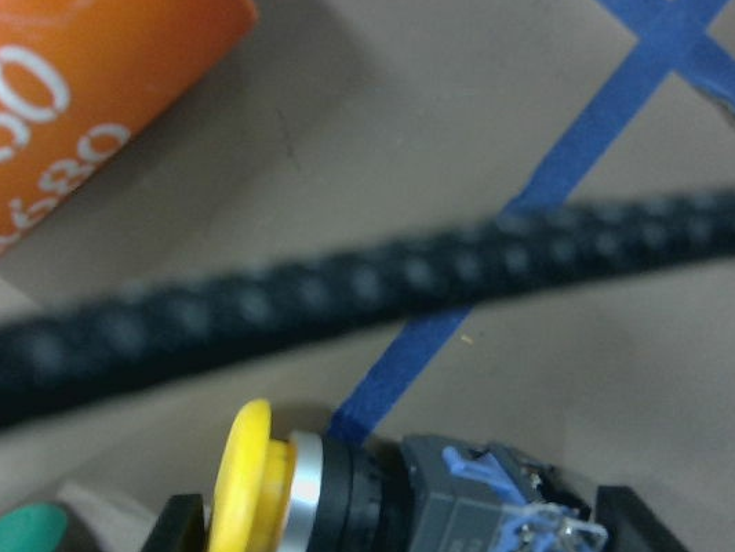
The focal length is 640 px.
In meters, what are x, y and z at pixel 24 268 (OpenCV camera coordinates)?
(-0.075, -0.002, 0.138)

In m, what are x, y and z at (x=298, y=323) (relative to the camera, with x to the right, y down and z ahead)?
(-0.016, 0.011, 0.145)

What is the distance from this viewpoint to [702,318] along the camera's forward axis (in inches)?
6.06

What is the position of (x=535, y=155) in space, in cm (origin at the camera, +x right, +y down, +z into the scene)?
(3.7, -2.7, 14.3)

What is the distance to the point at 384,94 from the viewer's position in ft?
0.45

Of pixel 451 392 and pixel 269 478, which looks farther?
pixel 451 392

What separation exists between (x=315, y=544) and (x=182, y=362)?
0.163 ft

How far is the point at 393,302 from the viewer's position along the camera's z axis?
14.6 cm

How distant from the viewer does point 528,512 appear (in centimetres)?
12.5

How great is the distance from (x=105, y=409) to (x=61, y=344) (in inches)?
0.70

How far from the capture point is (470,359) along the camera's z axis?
15.1 centimetres

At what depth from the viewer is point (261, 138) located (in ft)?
0.45

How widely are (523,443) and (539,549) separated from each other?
0.03m

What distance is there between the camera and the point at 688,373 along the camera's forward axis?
15.6 cm

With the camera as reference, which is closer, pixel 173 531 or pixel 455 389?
pixel 173 531

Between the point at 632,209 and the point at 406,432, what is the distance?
73 millimetres

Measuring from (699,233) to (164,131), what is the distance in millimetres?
123

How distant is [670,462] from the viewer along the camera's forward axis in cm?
16.0

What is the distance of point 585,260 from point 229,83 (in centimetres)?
8.9

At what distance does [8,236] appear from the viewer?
0.11m
